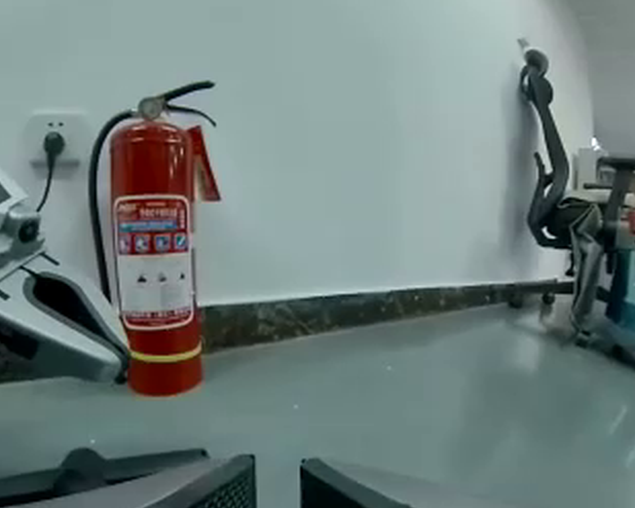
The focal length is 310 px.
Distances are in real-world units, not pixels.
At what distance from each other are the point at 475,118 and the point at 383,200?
0.625 m

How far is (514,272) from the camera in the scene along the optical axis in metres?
1.513

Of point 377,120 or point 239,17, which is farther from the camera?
point 377,120

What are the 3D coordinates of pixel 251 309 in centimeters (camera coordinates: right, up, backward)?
(-14.2, -11.9, -65.2)

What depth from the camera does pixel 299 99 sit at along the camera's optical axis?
68.5cm

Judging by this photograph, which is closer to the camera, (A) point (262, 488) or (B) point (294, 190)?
(A) point (262, 488)

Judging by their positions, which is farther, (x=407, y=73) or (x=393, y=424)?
(x=407, y=73)

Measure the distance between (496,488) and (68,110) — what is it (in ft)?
2.769

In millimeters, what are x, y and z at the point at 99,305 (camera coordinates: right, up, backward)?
(-171, -36, -207)

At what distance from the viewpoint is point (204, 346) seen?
59.2 cm

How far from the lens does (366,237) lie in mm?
846

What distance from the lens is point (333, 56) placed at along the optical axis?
729 mm

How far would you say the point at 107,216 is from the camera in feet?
1.501

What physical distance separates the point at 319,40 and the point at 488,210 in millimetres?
939

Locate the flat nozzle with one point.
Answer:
(81, 478)

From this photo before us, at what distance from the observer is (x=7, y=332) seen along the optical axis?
129mm

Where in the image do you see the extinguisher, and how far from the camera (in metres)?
(157, 260), 0.407 metres

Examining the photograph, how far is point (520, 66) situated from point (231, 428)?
77.59 inches

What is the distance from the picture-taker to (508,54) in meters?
1.302
